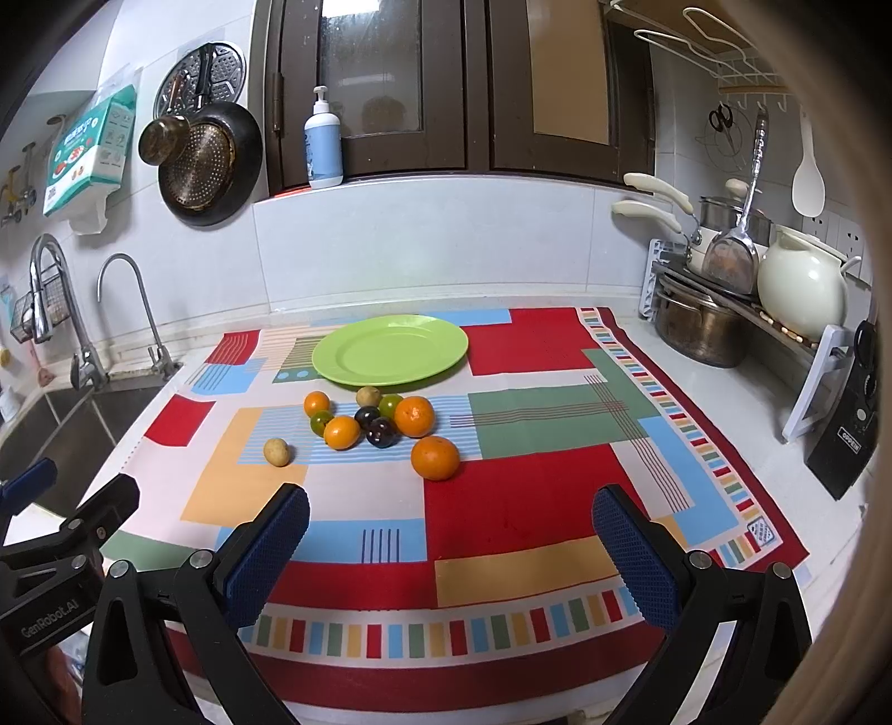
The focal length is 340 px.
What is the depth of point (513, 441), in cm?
33.1
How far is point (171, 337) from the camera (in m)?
0.532
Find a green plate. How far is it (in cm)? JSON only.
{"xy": [391, 349], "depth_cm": 48.9}
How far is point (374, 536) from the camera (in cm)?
24.1
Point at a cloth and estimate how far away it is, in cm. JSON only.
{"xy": [524, 502], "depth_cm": 26.7}
